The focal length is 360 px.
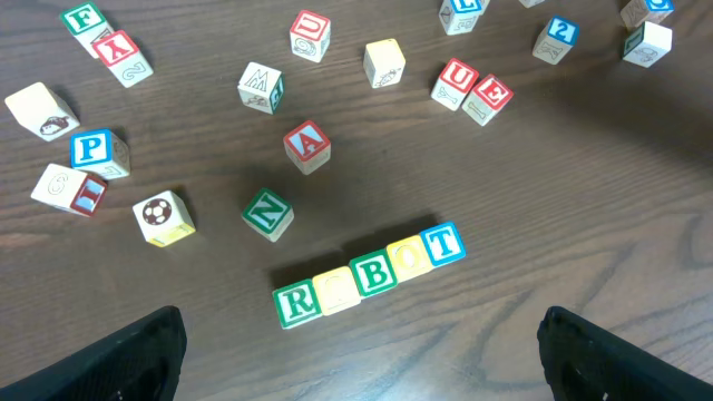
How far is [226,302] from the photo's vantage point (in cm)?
28.7

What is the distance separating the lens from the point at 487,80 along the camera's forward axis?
338 mm

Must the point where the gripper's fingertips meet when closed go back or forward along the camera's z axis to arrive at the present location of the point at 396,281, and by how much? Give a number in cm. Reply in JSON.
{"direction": "forward", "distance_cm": 17.9}

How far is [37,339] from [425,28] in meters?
0.44

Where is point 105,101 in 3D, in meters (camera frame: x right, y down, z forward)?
(-0.232, -0.091, 0.328)

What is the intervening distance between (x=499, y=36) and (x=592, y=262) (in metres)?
0.25

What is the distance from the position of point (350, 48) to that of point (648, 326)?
1.243ft

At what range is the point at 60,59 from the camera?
1.106 ft

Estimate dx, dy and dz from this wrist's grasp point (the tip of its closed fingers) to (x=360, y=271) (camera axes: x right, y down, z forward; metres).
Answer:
(0.002, 0.019, 0.179)

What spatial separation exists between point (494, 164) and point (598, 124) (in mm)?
130

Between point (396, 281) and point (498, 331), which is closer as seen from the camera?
point (396, 281)

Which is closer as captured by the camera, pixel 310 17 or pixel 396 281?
pixel 396 281

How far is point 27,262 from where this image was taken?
0.28 metres

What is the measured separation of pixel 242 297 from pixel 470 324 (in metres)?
0.19

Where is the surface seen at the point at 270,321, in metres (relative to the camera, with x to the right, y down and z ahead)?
(-0.070, 0.095, 0.286)

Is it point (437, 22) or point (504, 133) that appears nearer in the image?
point (504, 133)

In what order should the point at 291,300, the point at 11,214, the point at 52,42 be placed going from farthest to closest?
1. the point at 52,42
2. the point at 11,214
3. the point at 291,300

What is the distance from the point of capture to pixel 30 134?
1.027ft

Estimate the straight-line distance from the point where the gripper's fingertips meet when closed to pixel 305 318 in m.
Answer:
0.18

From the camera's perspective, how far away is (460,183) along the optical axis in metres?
0.34

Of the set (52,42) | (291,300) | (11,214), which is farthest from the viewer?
(52,42)

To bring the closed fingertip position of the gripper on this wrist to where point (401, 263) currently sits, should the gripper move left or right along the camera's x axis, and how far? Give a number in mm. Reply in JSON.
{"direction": "right", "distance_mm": 34}

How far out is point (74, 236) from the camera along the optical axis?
29.0 cm

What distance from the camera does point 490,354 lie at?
29.4cm

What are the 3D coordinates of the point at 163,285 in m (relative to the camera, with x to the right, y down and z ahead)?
(-0.155, 0.067, 0.285)

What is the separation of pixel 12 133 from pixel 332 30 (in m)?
0.30

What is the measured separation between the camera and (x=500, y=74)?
1.246ft
